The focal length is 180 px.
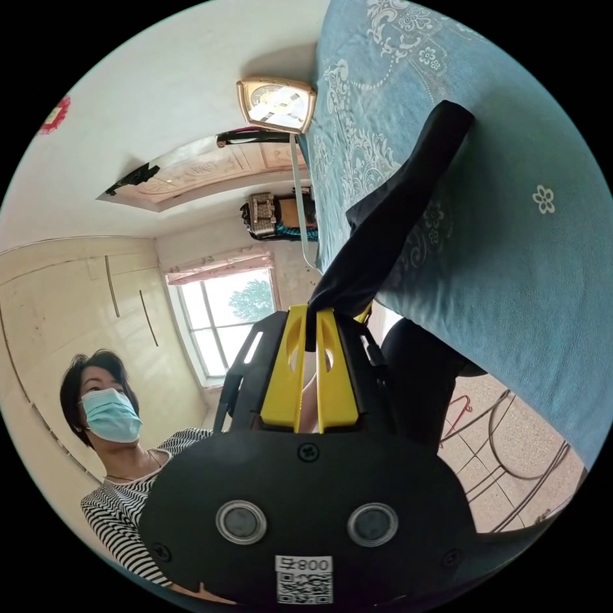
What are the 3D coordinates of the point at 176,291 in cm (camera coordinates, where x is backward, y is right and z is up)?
(-360.8, -301.1, 35.8)

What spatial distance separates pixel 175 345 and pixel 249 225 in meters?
3.200

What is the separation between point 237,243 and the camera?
10.777 ft

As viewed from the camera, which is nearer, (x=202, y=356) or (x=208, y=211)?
(x=208, y=211)

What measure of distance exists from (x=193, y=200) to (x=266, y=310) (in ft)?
8.284

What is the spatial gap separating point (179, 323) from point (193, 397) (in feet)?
6.208

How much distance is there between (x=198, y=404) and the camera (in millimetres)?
3824

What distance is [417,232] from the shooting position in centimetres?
23.2

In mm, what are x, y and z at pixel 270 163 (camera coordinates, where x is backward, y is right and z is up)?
(-1651, -405, 1586)

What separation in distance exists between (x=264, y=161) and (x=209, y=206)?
1.358 meters

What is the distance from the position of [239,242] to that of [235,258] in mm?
324

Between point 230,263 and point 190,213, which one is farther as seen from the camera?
point 230,263

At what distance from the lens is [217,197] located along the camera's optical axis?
2.155 metres

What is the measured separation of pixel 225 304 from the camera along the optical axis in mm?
3809

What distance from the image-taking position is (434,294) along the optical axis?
8.92 inches

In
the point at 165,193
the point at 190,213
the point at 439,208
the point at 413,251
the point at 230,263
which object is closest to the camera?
the point at 439,208

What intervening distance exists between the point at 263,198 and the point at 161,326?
3287mm

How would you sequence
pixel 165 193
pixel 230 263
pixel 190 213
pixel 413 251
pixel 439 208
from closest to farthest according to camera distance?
pixel 439 208 < pixel 413 251 < pixel 165 193 < pixel 190 213 < pixel 230 263

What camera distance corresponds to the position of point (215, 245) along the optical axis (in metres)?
3.253

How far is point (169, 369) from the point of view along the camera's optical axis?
317.0 cm

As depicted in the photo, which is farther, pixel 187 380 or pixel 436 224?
pixel 187 380

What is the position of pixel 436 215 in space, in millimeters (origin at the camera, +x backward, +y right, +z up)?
(-189, 172, 122)

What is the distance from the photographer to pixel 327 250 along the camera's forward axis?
36.88 inches
